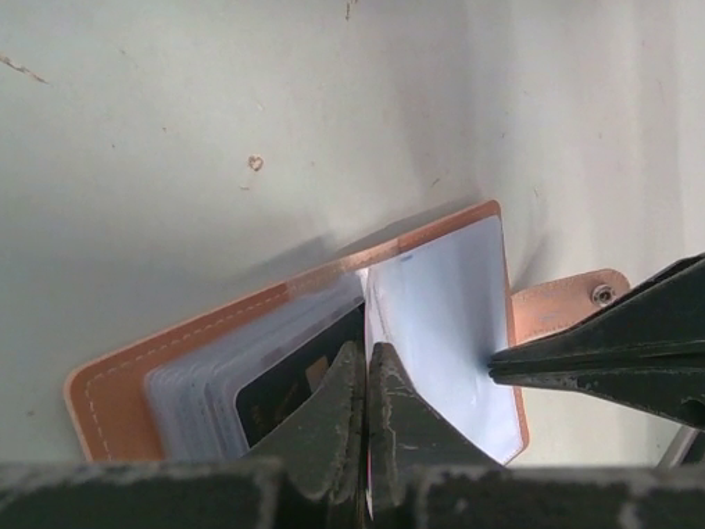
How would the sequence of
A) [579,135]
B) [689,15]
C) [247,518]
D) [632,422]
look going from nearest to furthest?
[247,518], [579,135], [632,422], [689,15]

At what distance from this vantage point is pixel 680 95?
1.289 feet

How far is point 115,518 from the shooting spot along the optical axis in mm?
32

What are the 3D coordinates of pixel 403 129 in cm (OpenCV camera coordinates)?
(1.6, -4.3, 19.1)

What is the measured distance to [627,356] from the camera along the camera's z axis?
0.533ft

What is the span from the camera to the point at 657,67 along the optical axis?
35.9 centimetres

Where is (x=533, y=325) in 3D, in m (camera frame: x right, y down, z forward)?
(0.075, 0.025, 0.242)

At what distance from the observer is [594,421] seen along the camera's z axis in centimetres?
30.3

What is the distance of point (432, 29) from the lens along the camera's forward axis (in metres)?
0.202

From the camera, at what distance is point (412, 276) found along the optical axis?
18.5cm

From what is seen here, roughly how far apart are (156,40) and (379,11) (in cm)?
7.7

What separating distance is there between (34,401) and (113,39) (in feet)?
0.244

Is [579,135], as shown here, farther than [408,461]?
Yes

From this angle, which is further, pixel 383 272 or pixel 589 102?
pixel 589 102

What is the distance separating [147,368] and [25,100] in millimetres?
58

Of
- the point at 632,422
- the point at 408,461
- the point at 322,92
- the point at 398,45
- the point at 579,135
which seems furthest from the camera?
the point at 632,422

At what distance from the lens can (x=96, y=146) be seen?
4.87 inches

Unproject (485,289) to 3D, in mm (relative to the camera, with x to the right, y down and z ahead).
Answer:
(48, 9, 213)

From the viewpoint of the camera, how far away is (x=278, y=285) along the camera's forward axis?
0.509ft

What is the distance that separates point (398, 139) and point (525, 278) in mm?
94

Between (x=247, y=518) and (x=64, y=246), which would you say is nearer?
(x=247, y=518)

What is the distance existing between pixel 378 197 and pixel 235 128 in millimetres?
53

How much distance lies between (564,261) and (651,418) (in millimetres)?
165
